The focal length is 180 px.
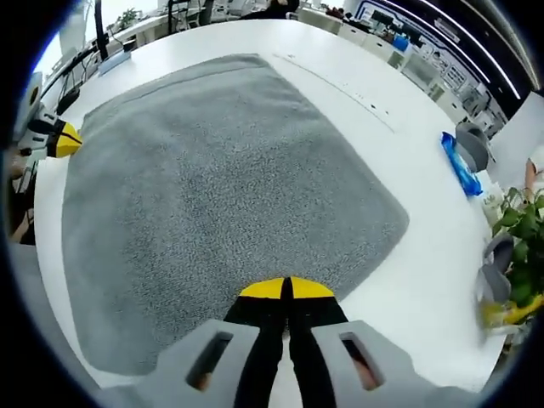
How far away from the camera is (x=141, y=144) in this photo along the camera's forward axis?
14.2 centimetres

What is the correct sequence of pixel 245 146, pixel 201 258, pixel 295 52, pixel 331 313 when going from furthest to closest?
pixel 295 52 > pixel 245 146 > pixel 201 258 > pixel 331 313

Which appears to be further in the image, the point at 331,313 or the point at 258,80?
the point at 258,80

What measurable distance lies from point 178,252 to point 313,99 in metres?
0.241

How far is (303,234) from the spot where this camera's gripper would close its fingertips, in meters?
0.030

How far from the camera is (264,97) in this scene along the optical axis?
20.0 cm

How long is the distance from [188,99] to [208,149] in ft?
0.321

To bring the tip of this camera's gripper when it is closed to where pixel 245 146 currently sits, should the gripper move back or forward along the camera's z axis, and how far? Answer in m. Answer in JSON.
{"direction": "forward", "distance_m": 0.032}

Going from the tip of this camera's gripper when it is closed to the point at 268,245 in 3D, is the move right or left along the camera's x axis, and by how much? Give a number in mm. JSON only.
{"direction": "left", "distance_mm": 20}

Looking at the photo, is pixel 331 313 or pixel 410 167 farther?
pixel 410 167

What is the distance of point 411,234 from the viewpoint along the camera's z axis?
0.159 metres

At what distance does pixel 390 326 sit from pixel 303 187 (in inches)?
6.27

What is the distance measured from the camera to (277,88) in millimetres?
214

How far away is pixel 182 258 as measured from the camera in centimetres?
10.9

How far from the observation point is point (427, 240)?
0.161 m

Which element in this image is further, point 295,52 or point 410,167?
point 295,52

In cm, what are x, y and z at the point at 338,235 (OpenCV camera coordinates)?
(4.7, 3.0, 13.8)

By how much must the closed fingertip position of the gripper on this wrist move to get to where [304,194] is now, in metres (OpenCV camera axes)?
(0.009, -0.059, 0.022)

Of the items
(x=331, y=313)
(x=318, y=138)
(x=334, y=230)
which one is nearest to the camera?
(x=331, y=313)

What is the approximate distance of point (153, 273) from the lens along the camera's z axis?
0.324 ft

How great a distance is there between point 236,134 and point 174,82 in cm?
16.5

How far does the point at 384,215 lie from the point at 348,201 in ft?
0.139

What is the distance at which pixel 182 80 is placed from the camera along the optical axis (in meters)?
0.198

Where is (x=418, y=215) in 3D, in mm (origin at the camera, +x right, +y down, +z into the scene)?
(169, 21, 173)

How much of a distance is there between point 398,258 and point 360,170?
0.330 feet

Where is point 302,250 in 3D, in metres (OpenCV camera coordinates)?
(0.016, 0.038, 0.128)

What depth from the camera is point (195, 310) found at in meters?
0.095
